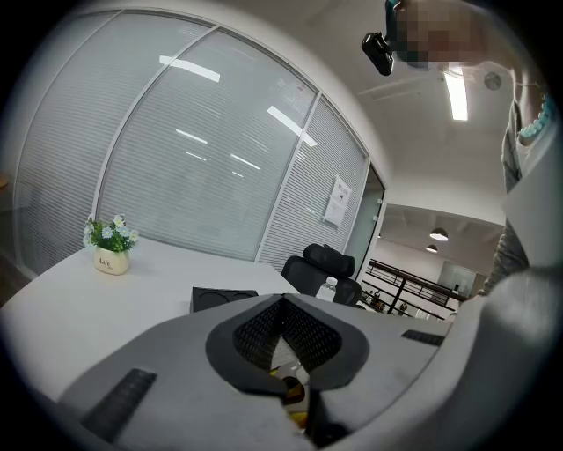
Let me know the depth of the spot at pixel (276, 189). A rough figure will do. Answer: Roughly 38 in
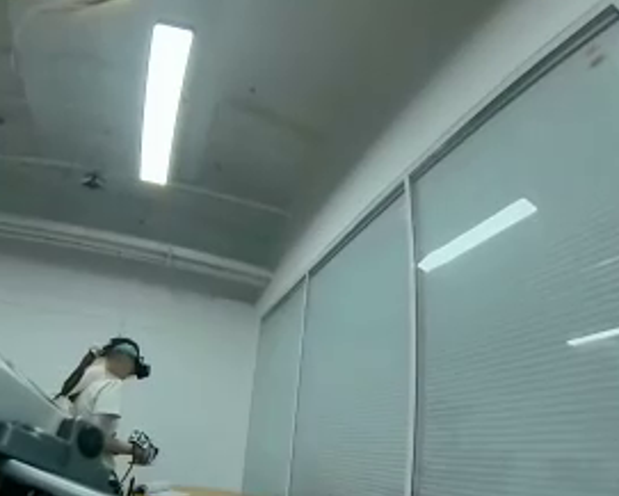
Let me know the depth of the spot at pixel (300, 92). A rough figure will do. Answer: Roughly 116 in
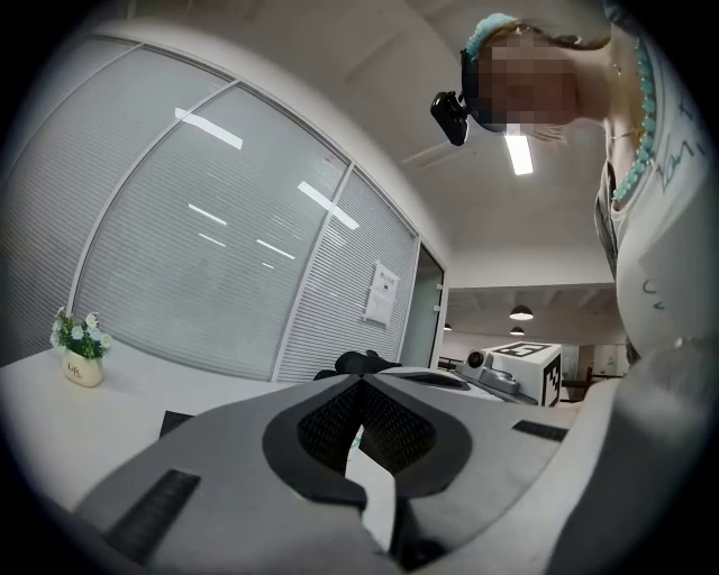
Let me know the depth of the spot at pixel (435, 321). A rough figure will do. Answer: Roughly 92 in
